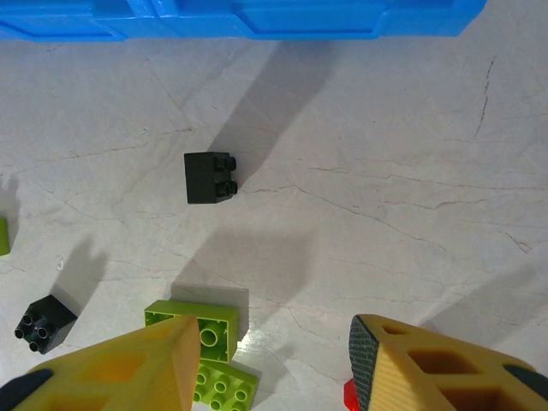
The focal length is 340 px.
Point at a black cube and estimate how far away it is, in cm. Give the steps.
Position in the image: (208, 170)
Endpoints: (209, 151), (211, 203)
Size in the image = √((211 − 209)² + (203 − 151)²) = 52 px
Actual size ≈ 3.1 cm
Distance = focal length × actual size / size in the image = 340 × 3.1 / 52 = 20.3 cm
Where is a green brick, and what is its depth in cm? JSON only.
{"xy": [217, 321], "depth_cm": 22.5}
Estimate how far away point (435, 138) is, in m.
0.203
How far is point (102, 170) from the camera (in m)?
0.255
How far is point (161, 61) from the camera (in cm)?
23.3
